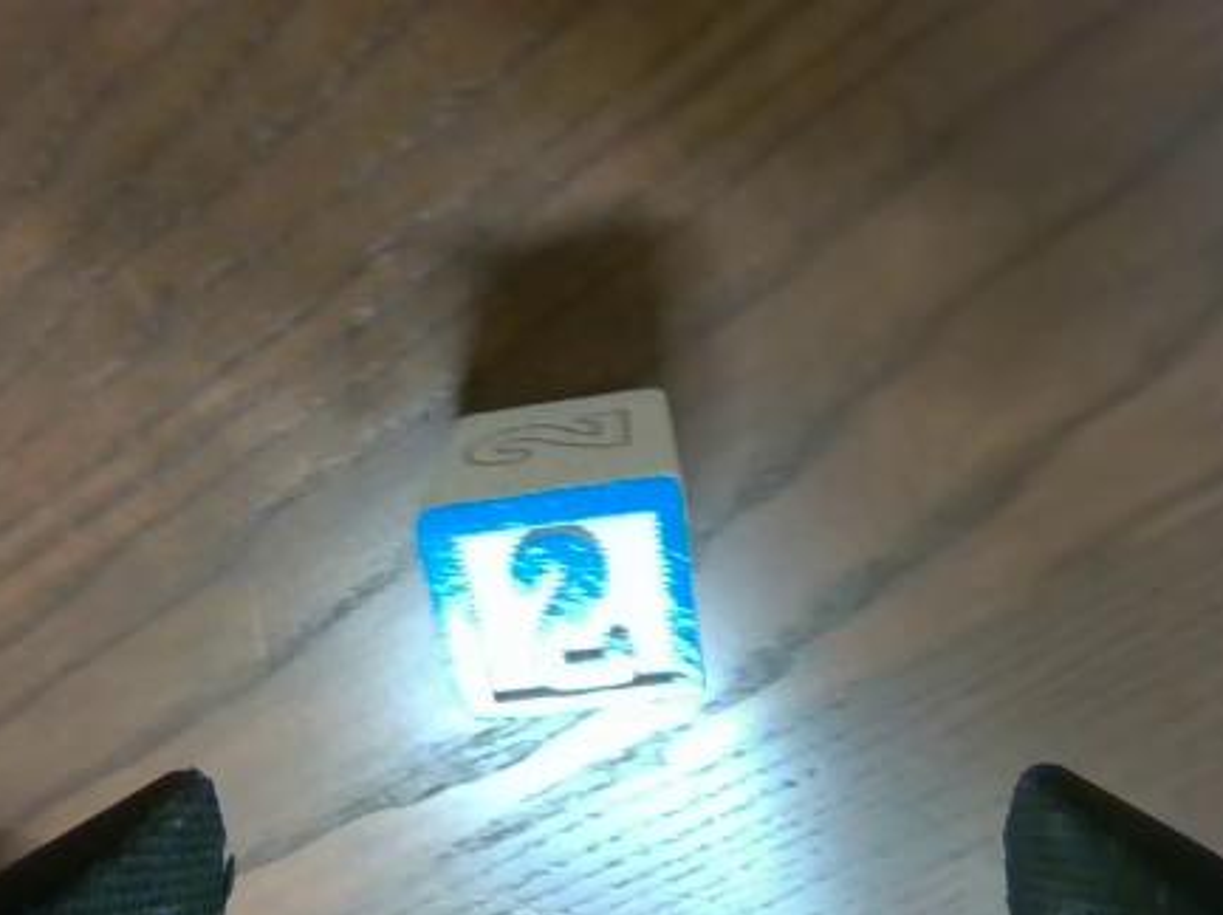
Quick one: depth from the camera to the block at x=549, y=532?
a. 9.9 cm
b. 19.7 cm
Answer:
a. 9.9 cm
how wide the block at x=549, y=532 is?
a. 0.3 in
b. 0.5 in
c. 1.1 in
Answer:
c. 1.1 in
